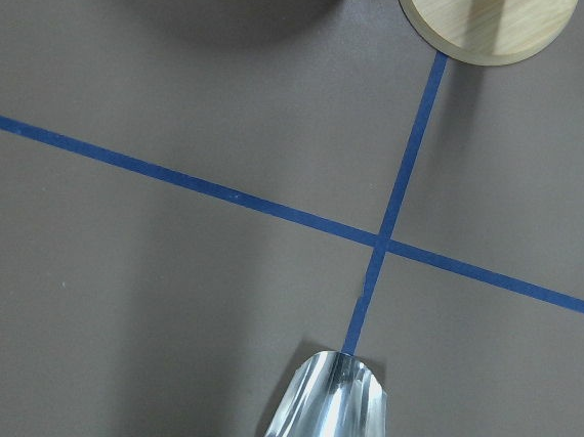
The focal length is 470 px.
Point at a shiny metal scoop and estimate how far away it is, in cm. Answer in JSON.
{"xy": [335, 398], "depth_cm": 34.6}
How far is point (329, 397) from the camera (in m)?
0.346
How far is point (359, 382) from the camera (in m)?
0.353
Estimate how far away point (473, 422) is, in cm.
36.9
